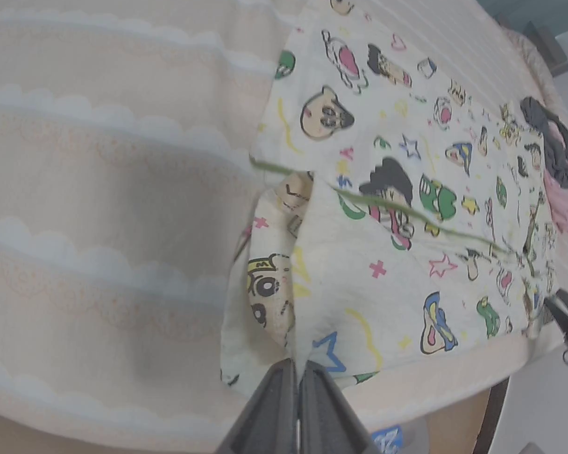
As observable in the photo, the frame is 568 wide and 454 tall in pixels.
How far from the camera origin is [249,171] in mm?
135

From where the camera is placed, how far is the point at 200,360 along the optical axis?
0.107 meters

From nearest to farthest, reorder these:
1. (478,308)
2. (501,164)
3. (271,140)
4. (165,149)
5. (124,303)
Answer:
(124,303)
(165,149)
(271,140)
(478,308)
(501,164)

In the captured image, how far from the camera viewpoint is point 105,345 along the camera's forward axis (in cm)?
9.2

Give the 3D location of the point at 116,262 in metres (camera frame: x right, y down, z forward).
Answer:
(-0.080, 0.016, 0.102)

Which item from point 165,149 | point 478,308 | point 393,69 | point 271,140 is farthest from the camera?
point 393,69

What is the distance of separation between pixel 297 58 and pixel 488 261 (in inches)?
10.40

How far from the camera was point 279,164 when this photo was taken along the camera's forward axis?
0.460ft

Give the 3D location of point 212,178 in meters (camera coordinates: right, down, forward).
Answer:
(-0.038, -0.026, 0.127)

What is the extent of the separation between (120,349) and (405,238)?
0.189 meters

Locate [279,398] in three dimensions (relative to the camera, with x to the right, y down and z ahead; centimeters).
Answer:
(-0.2, 5.1, 6.3)

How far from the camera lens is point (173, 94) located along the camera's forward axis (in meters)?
0.128

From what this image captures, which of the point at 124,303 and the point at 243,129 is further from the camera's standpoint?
the point at 243,129

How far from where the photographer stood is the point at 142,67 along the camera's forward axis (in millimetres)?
124

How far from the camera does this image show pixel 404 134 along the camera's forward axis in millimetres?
197

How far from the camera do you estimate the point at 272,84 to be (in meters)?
0.154

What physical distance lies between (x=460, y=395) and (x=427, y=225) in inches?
7.70

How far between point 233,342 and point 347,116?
17.0cm

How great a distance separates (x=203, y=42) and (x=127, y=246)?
144 millimetres

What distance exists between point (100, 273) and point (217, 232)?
0.061 metres

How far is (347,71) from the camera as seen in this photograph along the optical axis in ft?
0.612

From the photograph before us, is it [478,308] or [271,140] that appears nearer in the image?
[271,140]

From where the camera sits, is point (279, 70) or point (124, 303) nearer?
point (124, 303)
